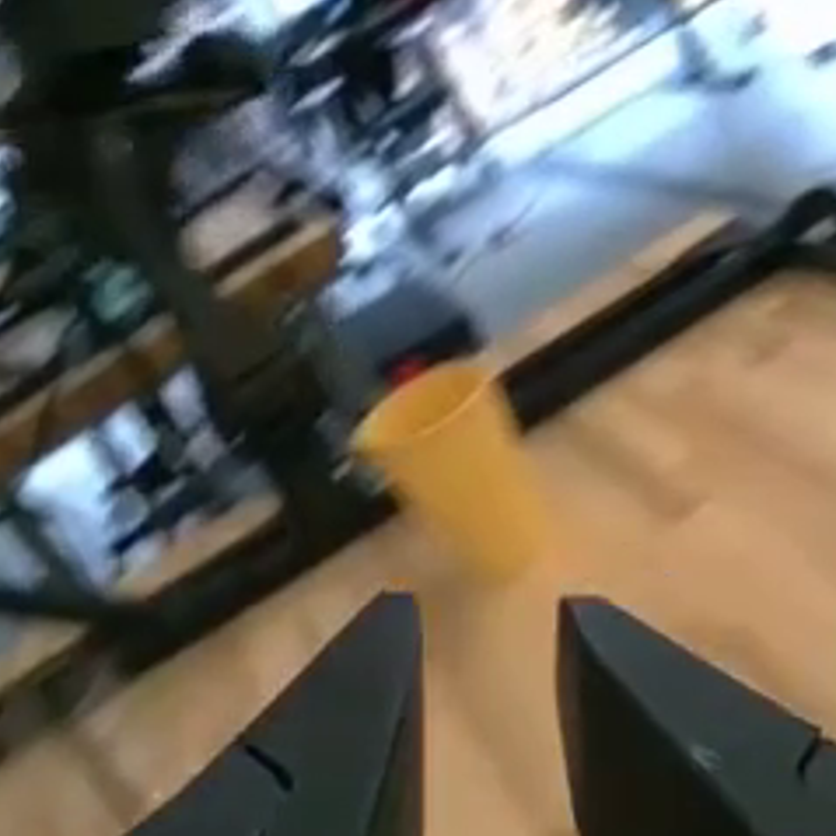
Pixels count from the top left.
Along the viewing direction, how far away is the yellow cup at pixel 438,438? 24.1 in
Jaw opening for the yellow cup at pixel 438,438? 2.8 in
Check the length of the yellow cup at pixel 438,438. 4.9 in
